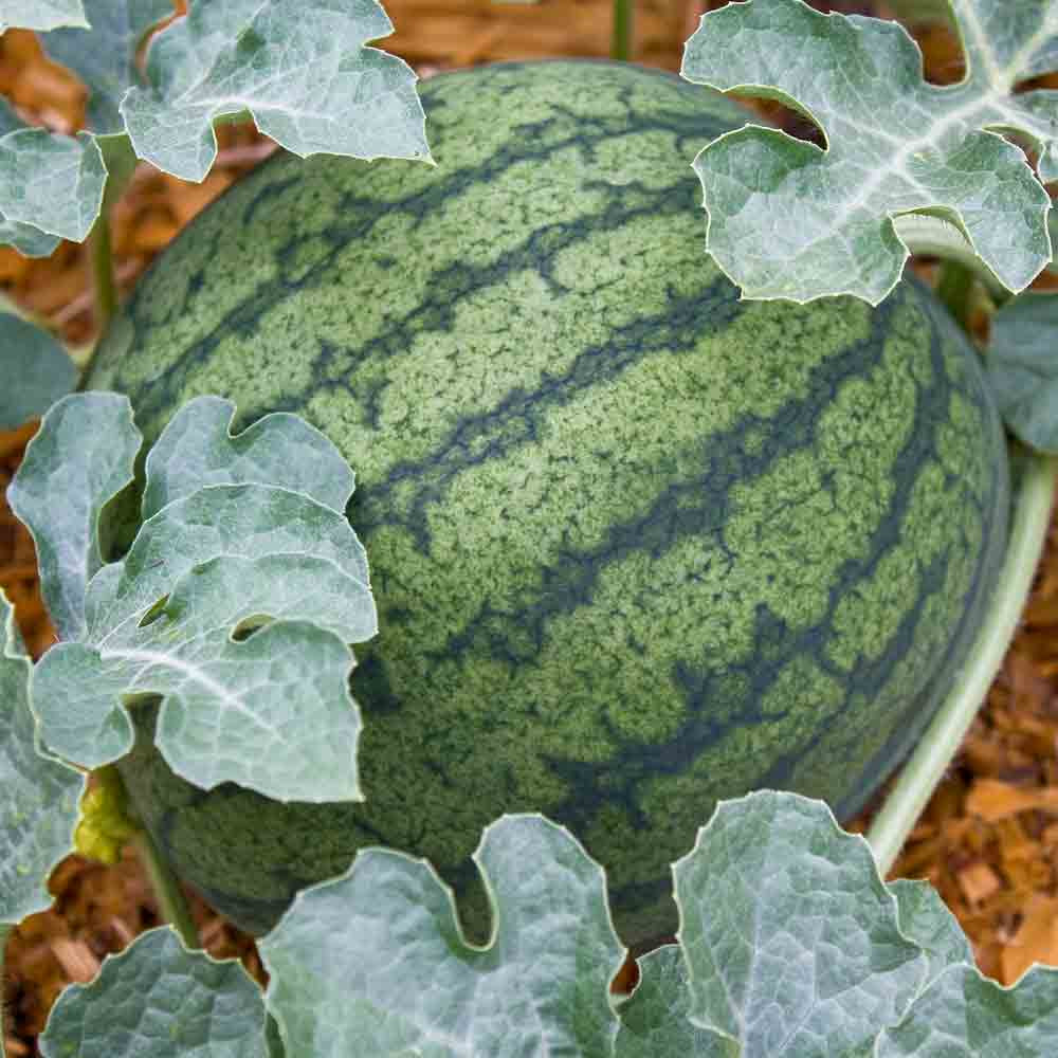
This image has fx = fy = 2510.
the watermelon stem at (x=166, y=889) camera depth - 28.5 in.
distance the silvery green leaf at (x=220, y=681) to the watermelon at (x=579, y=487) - 4.2 in.
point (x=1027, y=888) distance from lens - 31.3 in.
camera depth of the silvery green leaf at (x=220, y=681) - 22.1 in.
